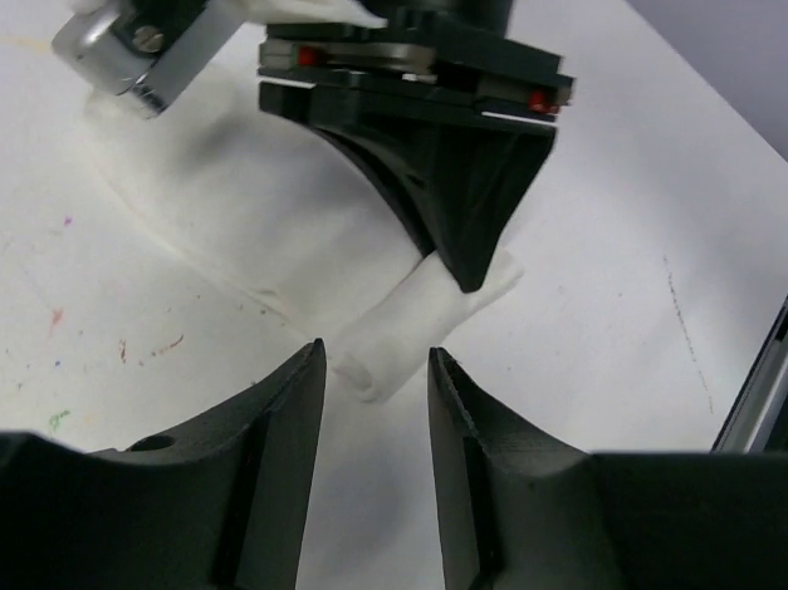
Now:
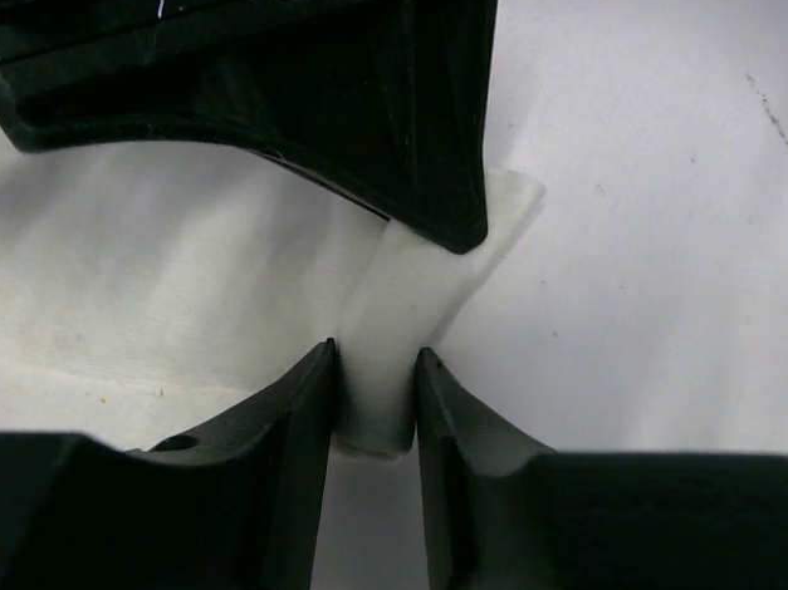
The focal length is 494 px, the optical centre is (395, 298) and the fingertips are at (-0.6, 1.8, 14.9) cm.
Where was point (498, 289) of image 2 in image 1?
[478, 325]
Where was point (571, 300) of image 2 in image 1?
[524, 350]
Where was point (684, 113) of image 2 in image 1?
[622, 264]
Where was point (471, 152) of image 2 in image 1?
[496, 232]
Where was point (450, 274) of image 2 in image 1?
[458, 300]
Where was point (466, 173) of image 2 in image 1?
[489, 243]
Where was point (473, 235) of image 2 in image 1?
[475, 283]
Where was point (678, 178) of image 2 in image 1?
[608, 302]
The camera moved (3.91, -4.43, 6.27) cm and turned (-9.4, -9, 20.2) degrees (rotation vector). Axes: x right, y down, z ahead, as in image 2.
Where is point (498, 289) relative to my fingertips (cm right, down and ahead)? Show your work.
Match in image 1: (478, 325)
Lens distortion: small
With the camera's turn undone = (478, 325) rotated by (9.4, 9, -20.2) degrees = (550, 199)
Disparity in y = 199 - 289 = -90 px
Pixels from centre = 199 - 298 = -99 px
Depth = (focal length * move down - pixels from centre * move ahead) / disparity = (494 * (-4.43) - (-99) * 6.27) / (-90) = (-2188.42 - (-620.73)) / (-90) = -1567.69 / (-90) = 17.4 cm
Right of the camera = (x - centre x) * depth / focal length = (498 - 395) * 17.4 / 494 = 3.6 cm
Down from the camera = (y - centre y) * depth / focal length = (289 - 298) * 17.4 / 494 = -0.3 cm
From the fingertips = (right, down, depth) - fingertips = (3.6, -0.3, 17.4) - (-0.6, 1.8, 14.9) = (4.2, -2.1, 2.5) cm
Would the fingertips close on that exact spot? no
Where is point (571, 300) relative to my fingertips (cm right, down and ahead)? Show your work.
Match in image 1: (524, 350)
Lens distortion: small
With the camera's turn undone = (524, 350) rotated by (9.4, 9, -20.2) degrees = (607, 206)
Disparity in y = 206 - 300 = -94 px
Pixels from centre = 206 - 298 = -92 px
Depth = (focal length * move down - pixels from centre * move ahead) / disparity = (494 * (-4.43) - (-92) * 6.27) / (-94) = (-2188.42 - (-576.84)) / (-94) = -1611.58 / (-94) = 17.1 cm
Right of the camera = (x - centre x) * depth / focal length = (571 - 395) * 17.1 / 494 = 6.1 cm
Down from the camera = (y - centre y) * depth / focal length = (300 - 298) * 17.1 / 494 = 0.1 cm
From the fingertips = (right, down, depth) - fingertips = (6.1, 0.1, 17.1) - (-0.6, 1.8, 14.9) = (6.7, -1.7, 2.2) cm
Would the fingertips close on that exact spot? no
